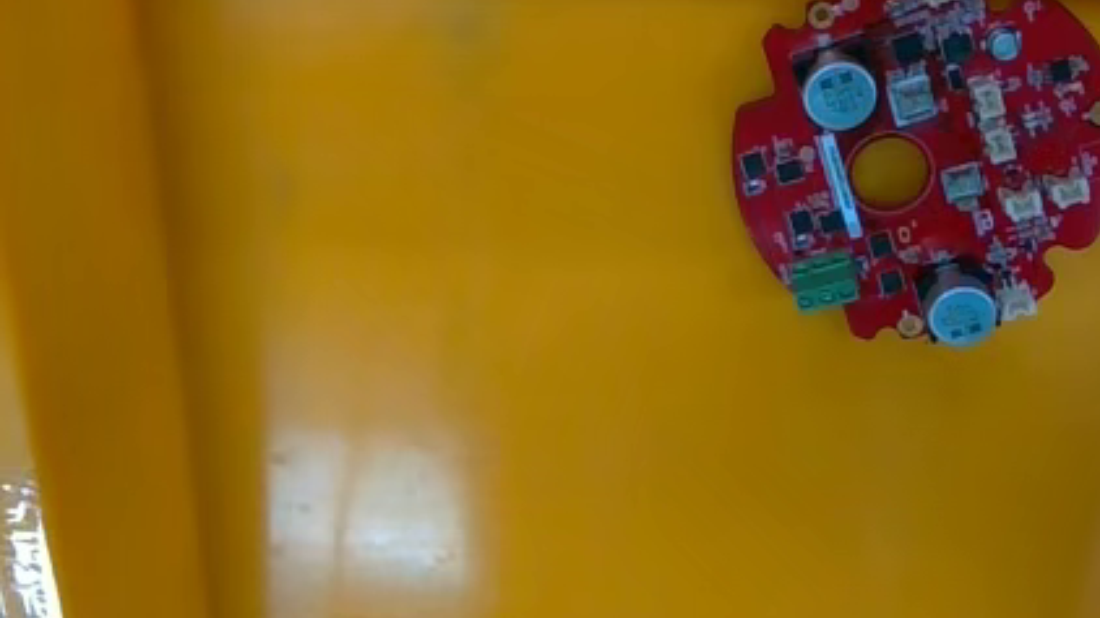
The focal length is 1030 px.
Prompt: Pushing the capacitor seen at <835, 89> from its right side in the image, would it travel toward the middle or the edge of the photo?
Response: The middle

Prompt: Is the horizontal gap from the circuit board seen at <1017, 131> to the left edge bigger than half the image width?
Response: Yes

